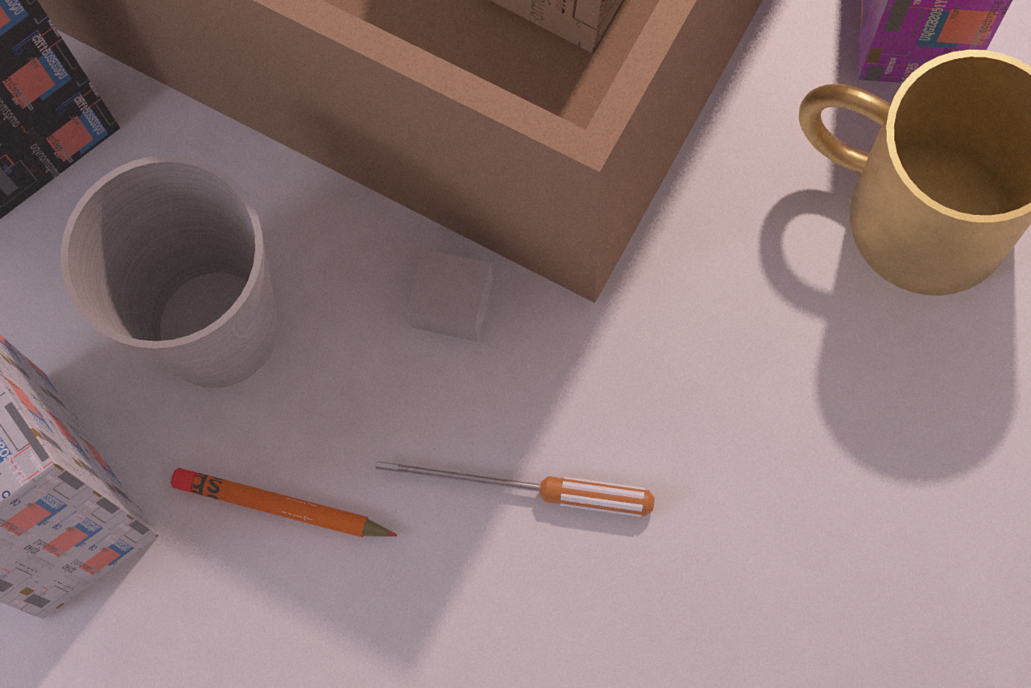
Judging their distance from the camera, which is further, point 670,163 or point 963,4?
point 670,163

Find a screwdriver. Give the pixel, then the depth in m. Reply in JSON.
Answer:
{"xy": [556, 490], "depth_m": 0.786}

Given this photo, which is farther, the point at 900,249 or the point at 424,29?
the point at 424,29

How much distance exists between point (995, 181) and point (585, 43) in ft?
0.667

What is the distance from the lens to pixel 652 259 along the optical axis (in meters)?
0.826

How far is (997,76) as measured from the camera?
2.464ft

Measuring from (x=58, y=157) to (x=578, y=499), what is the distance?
29.4 centimetres

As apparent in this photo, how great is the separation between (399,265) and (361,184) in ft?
0.147

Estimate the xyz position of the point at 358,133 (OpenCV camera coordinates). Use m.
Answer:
(-0.069, -0.092, 0.769)

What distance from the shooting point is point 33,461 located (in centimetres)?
64.3

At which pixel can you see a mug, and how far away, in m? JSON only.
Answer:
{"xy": [947, 159], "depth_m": 0.830}

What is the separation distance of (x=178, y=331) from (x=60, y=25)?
0.546ft

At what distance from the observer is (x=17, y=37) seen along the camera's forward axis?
731 mm

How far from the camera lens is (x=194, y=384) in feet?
2.679

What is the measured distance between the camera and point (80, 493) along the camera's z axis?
68.4 cm

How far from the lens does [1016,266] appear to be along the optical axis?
2.688ft

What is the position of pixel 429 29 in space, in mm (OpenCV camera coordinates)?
(-42, -153, 858)

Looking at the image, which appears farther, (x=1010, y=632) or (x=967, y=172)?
(x=967, y=172)

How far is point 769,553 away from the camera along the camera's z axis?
31.01 inches
